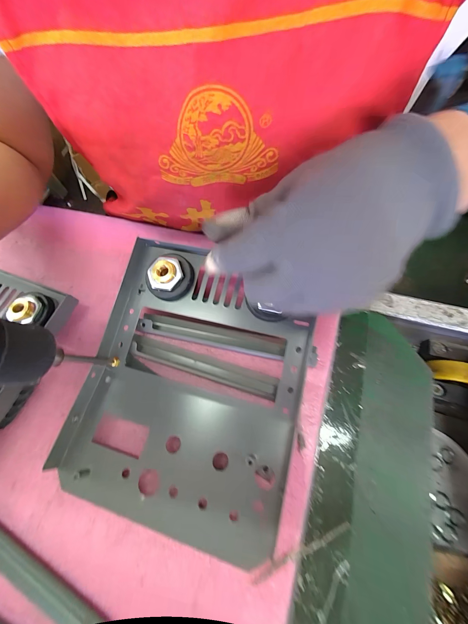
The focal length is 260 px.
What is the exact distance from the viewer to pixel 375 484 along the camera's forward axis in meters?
0.17

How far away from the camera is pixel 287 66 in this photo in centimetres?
13.5

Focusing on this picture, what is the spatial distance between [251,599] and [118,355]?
0.573 ft

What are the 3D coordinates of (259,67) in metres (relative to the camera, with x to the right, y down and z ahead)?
(0.013, -0.130, 0.135)

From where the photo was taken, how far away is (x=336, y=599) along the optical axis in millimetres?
148

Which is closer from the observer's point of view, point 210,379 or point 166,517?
point 166,517

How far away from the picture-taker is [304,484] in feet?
0.54

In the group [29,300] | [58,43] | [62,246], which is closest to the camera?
[58,43]

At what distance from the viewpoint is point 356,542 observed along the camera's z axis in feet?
0.52

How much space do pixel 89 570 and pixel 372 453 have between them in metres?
0.20

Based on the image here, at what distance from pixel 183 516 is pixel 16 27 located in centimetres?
30.0

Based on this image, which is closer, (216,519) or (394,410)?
(216,519)

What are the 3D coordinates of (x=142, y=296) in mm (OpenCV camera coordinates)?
(-76, -13, 213)

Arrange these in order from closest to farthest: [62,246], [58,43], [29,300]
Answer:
[58,43] < [29,300] < [62,246]

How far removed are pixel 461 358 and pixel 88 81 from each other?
1.120 feet

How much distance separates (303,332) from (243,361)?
0.05 meters

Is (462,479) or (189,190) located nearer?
(189,190)

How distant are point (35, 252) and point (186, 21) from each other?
24.6cm

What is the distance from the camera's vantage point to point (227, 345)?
213mm

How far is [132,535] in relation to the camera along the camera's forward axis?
16.5 cm

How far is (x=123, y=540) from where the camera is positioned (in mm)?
164

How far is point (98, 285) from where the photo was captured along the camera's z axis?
24.5 centimetres

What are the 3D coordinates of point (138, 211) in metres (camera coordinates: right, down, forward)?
(-0.083, -0.088, 0.223)
